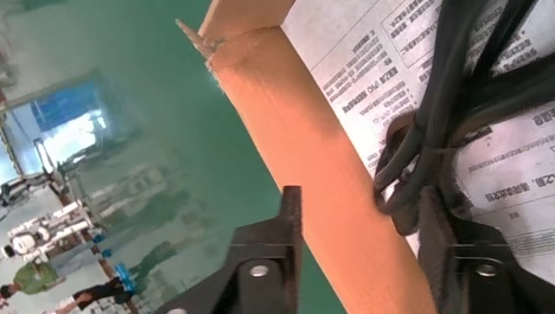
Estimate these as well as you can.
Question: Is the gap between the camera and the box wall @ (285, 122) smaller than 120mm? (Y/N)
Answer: N

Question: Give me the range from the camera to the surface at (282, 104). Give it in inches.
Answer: About 11.4in.

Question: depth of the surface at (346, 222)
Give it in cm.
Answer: That's 28.1cm.

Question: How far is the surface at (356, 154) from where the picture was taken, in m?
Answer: The surface at (356, 154) sits about 0.291m away.

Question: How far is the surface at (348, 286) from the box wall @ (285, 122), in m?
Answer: Best guess: 0.096m.

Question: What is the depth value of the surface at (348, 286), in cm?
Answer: Roughly 27.6cm.

